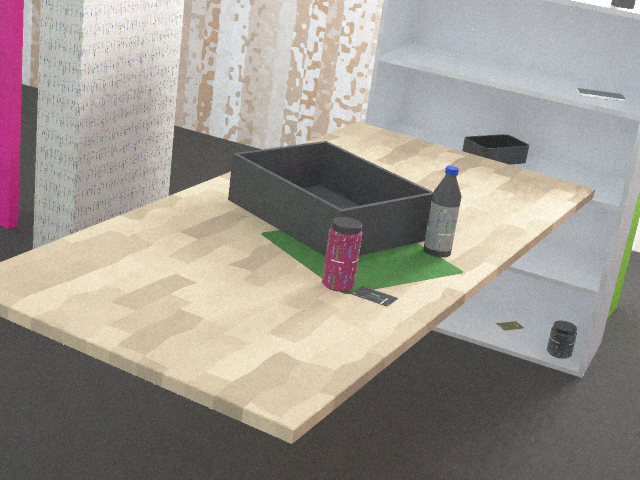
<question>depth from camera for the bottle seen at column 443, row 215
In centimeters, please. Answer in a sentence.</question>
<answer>That's 252 cm.</answer>
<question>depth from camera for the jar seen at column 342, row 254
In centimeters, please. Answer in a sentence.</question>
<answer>That's 228 cm.</answer>
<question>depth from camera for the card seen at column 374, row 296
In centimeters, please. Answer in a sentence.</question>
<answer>That's 232 cm.</answer>
